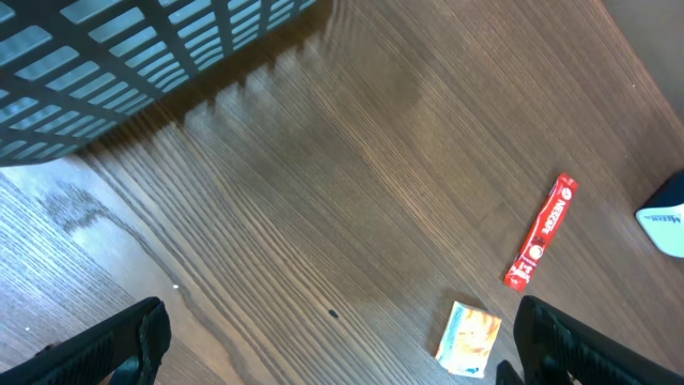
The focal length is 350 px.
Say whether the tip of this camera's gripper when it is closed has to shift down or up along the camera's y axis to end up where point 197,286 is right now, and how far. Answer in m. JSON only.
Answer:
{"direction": "down", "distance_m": 0.062}

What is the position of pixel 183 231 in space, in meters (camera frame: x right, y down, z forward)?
(-0.163, 0.039, 0.353)

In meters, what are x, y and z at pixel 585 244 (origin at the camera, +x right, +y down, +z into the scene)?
(0.319, 0.067, 0.453)

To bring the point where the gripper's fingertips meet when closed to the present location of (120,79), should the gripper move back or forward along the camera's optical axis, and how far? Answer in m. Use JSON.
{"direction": "forward", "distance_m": 0.128}

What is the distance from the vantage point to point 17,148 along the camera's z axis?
22.6cm

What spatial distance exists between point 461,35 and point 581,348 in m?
0.417

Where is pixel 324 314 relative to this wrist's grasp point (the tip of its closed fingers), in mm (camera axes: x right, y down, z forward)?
(-19, 101, 289)

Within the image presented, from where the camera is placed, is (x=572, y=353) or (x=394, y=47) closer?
(x=572, y=353)

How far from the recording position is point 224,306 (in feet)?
1.189

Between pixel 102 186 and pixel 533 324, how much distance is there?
0.380 meters

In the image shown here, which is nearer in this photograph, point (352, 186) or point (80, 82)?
point (80, 82)

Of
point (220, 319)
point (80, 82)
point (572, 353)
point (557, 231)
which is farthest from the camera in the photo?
point (557, 231)

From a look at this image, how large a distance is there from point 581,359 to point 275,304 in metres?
0.338

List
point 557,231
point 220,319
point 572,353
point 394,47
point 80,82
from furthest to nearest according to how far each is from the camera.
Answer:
point 557,231 → point 394,47 → point 220,319 → point 80,82 → point 572,353

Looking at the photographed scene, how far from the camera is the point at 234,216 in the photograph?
1.189 ft

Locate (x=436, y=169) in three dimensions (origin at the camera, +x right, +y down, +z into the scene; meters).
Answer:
(0.110, -0.028, 0.408)

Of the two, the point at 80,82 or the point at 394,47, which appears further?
the point at 394,47

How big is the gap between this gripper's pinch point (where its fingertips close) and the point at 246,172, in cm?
29.2

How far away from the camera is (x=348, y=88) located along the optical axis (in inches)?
15.15

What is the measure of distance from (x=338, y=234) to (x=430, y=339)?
16.9cm

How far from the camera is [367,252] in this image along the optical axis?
0.392 m

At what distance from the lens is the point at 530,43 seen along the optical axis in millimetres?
431

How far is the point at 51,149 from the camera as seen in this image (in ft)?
0.865

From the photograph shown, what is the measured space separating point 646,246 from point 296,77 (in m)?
0.518

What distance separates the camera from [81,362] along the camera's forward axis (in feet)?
0.215

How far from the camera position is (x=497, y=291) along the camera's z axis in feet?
1.402

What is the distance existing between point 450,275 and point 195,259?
0.288 meters
